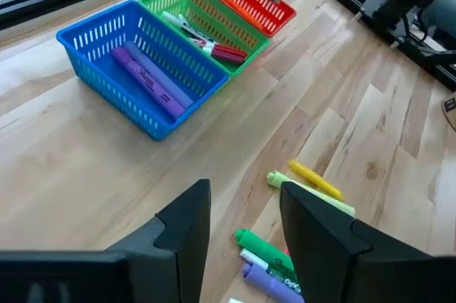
(1) Which has fewer pixel columns between it and the image's right edge: the yellow-green marker at x=277, y=175 or the smooth cylindrical purple marker at x=174, y=90?
Solution: the yellow-green marker
(2) If a reach ended at the yellow-green marker at x=277, y=175 instead of the smooth cylindrical purple marker at x=174, y=90, which way must the arm go to fix it, left or right?
Solution: left
